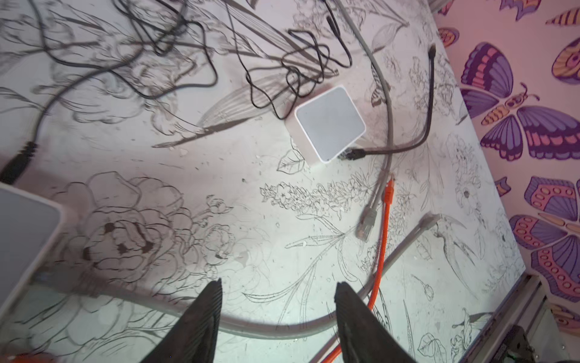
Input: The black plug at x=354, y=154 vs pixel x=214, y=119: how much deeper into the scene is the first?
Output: ~0.068 m
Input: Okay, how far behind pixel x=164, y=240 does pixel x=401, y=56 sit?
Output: ~0.263 m
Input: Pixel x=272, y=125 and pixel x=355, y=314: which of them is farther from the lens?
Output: pixel x=272, y=125
